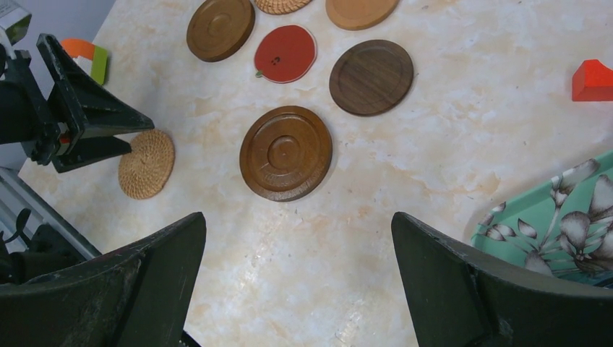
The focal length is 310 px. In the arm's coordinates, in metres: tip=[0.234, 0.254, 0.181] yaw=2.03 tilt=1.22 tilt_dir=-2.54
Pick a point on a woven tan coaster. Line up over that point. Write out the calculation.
Woven tan coaster: at (145, 165)
Spot straight below the gripper: (366, 250)
Offset right in the image ≈ -0.296 m
Offset up in the image ≈ 0.122 m
Image right, in the arm's axes = (cos(yaw), sin(yaw)) = (cos(2.03), sin(2.03)) = (-0.443, 0.896)
Image up, in the arm's axes = (-sin(yaw), cos(yaw)) = (-0.896, -0.443)
Move = offset right · image right + offset up · image up = -0.296 · (-0.443, 0.896) + 0.122 · (-0.896, -0.443) = (0.022, -0.319) m
Target = tip + move = (0.234, 0.254) + (0.022, -0.319) = (0.256, -0.065) m
Length of the move = √(0.022² + (-0.319)²) = 0.320 m
Already lined up (within 0.02 m)? 0.320 ≥ 0.02, so no
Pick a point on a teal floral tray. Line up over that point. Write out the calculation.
Teal floral tray: at (546, 230)
Spot straight below the gripper: (366, 250)
Offset right in the image ≈ 0.145 m
Offset up in the image ≈ 0.010 m
Image right, in the arm's axes = (cos(yaw), sin(yaw)) = (cos(2.03), sin(2.03)) = (-0.443, 0.896)
Image up, in the arm's axes = (-sin(yaw), cos(yaw)) = (-0.896, -0.443)
Move = offset right · image right + offset up · image up = 0.145 · (-0.443, 0.896) + 0.010 · (-0.896, -0.443) = (-0.073, 0.125) m
Target = tip + move = (0.234, 0.254) + (-0.073, 0.125) = (0.161, 0.379) m
Length of the move = √((-0.073)² + 0.125²) = 0.145 m
Already lined up (within 0.02 m)? 0.145 ≥ 0.02, so no
